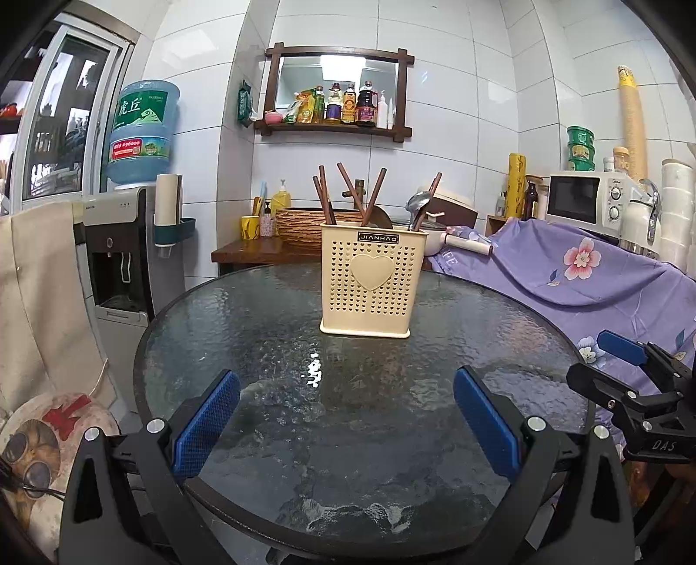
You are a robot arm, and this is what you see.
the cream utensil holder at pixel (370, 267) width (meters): 0.13
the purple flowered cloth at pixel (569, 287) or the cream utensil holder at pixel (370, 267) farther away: purple flowered cloth
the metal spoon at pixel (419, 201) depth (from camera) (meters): 0.39
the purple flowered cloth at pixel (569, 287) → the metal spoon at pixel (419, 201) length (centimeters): 69
